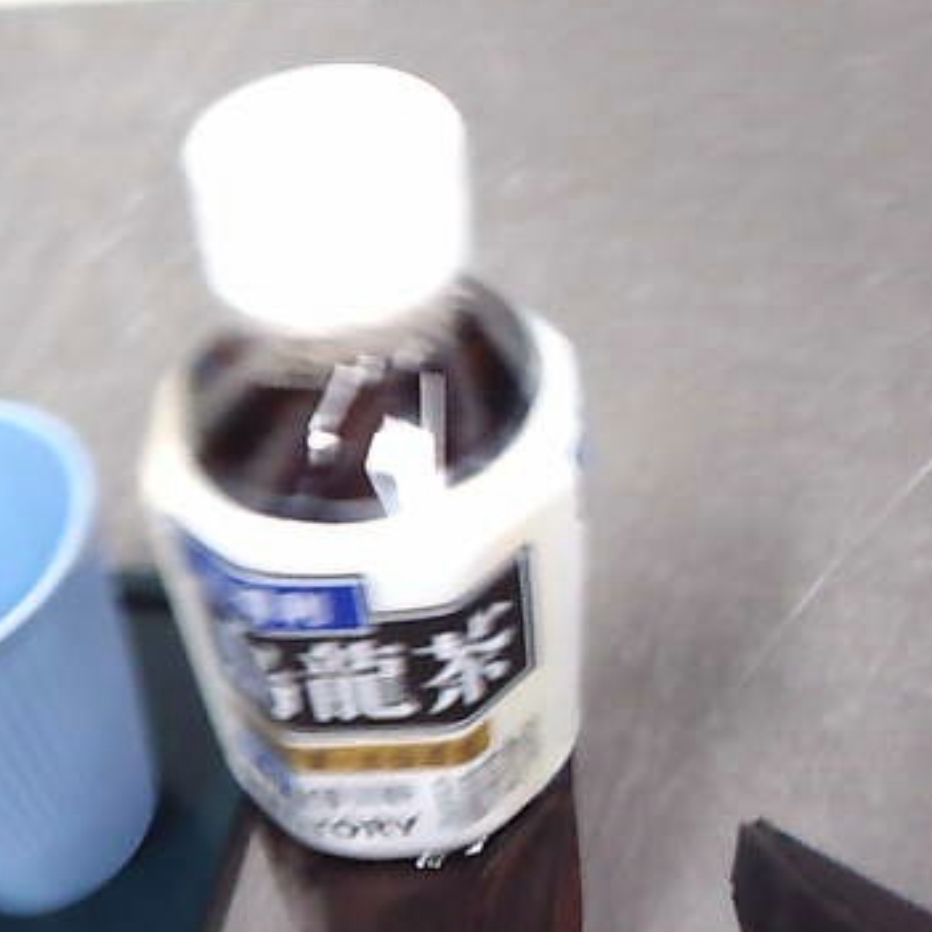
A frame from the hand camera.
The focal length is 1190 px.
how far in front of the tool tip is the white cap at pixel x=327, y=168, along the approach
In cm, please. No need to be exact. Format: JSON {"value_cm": 4}
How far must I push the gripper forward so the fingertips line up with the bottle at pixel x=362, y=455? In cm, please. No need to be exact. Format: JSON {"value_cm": 4}
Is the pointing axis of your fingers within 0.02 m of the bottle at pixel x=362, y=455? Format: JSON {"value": false}
